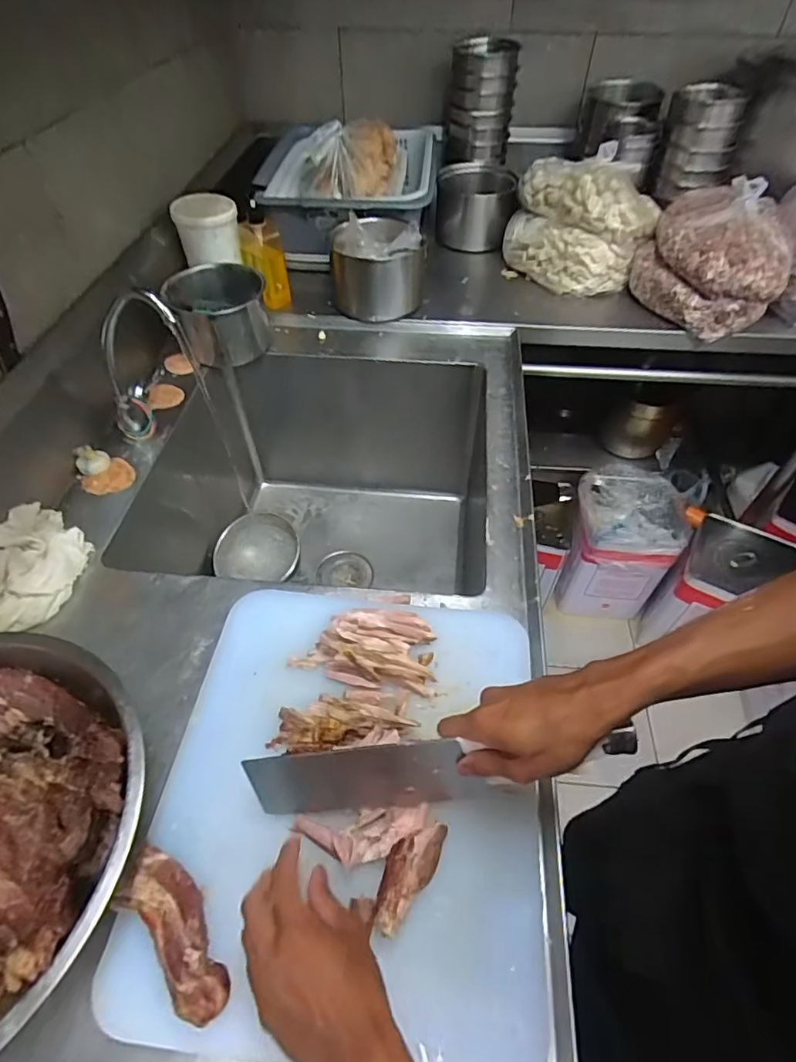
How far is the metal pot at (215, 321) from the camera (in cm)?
98.6
